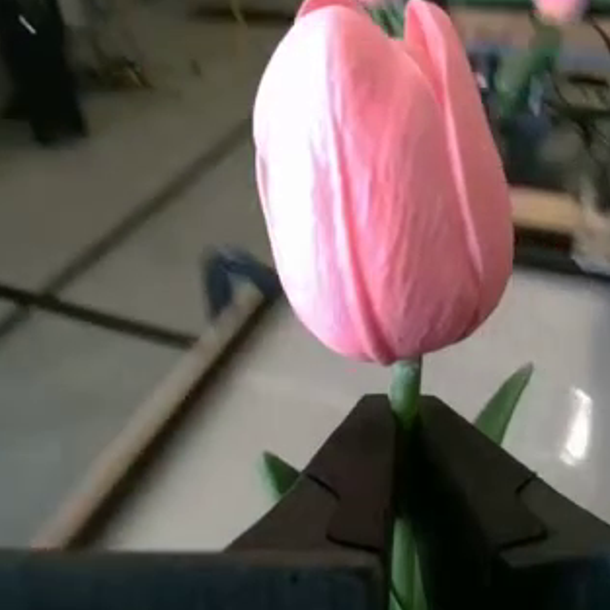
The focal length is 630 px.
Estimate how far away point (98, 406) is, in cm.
174.0
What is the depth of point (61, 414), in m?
1.718
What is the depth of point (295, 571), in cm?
3.5
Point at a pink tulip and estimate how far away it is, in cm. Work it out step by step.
Location: (377, 160)
Endpoints: (262, 197), (491, 142)
Apparent size = √((491 − 262)² + (197 − 142)²) = 236 px
True size ≈ 3.3 cm
Depth = focal length × true size / apparent size = 630 × 3.3 / 236 = 8.8 cm
